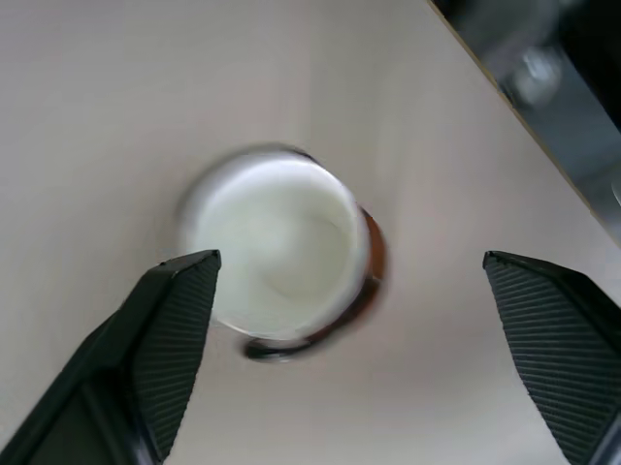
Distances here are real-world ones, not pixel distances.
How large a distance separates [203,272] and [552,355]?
77mm

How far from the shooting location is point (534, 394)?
3.29 inches

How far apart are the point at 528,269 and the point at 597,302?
1.6 centimetres

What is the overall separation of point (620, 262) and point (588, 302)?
258mm

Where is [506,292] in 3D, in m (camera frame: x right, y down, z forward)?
(0.049, 0.015, 0.095)

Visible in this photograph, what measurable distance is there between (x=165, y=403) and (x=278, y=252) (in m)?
0.193

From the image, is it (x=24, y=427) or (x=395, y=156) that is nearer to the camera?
(x=24, y=427)

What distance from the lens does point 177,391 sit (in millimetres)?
73

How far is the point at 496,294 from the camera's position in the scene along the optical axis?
10.1 centimetres

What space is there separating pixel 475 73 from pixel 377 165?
0.337ft

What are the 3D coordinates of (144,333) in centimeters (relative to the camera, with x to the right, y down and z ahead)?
(-2.7, 1.6, 6.1)

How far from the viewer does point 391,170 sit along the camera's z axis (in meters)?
0.287

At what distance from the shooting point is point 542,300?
8.0 centimetres

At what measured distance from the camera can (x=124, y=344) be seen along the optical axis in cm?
5.9

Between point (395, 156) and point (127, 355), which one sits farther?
point (395, 156)

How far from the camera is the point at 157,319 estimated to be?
6.5 cm

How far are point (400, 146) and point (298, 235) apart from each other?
106mm

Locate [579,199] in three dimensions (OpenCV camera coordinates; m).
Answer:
(0.196, -0.025, 0.275)

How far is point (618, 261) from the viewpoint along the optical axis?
0.874 ft

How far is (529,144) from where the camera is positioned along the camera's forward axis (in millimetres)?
282
